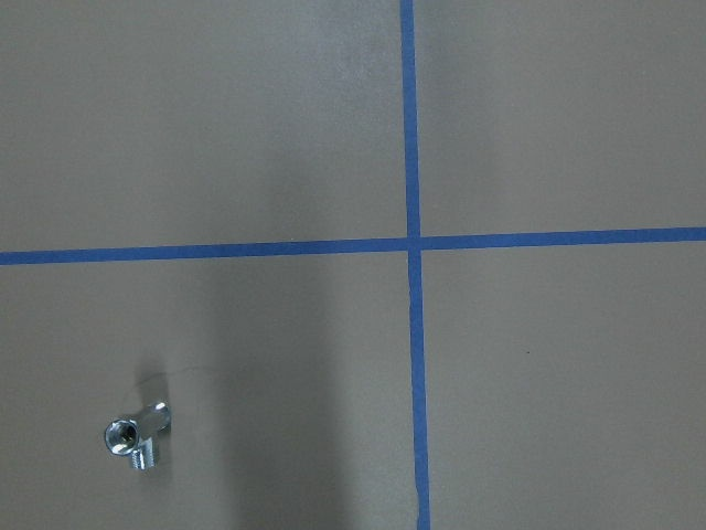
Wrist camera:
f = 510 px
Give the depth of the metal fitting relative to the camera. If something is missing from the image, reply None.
Approximately 339 millimeters.
